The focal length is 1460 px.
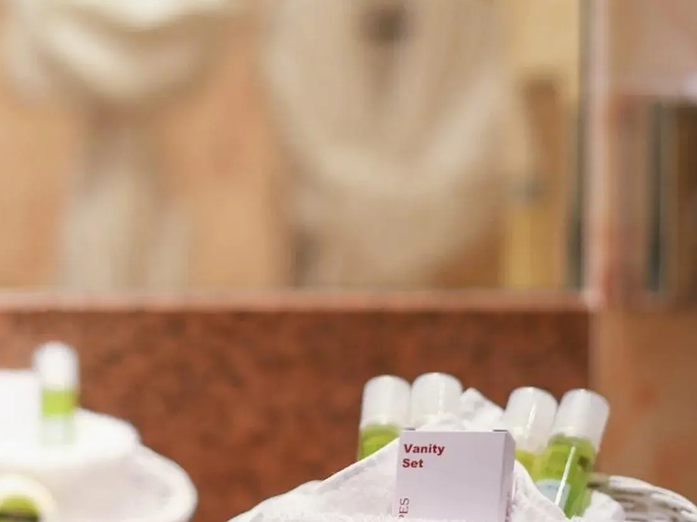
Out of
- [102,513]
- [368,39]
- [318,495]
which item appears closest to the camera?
[318,495]

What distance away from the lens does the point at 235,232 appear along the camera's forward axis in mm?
1310

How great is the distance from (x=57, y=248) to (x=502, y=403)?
0.41 meters

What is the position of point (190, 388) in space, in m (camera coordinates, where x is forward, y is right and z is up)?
(1.29, -0.14, -0.11)

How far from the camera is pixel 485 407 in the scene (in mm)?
875

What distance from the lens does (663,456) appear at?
140 centimetres

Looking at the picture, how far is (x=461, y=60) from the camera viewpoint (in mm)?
1380

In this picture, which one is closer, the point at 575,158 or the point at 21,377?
the point at 21,377

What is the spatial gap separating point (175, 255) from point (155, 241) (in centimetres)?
2

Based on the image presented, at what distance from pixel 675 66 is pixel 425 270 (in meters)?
0.31

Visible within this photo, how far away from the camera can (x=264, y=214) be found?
1.32 m

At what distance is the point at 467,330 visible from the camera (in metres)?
1.36

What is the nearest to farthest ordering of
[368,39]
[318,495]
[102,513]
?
1. [318,495]
2. [102,513]
3. [368,39]

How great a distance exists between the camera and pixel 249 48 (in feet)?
4.35

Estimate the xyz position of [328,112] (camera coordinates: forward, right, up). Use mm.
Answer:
(1341, -19, 135)

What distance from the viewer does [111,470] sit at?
3.76 ft

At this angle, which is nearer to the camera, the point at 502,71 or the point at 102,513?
the point at 102,513

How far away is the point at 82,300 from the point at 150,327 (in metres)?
0.06

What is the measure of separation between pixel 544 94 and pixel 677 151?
0.13 meters

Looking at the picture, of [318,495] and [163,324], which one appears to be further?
[163,324]

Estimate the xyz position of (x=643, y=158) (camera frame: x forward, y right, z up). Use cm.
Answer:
(140, 28, 10)

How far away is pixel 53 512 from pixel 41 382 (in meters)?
0.11

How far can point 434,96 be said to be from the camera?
53.9 inches
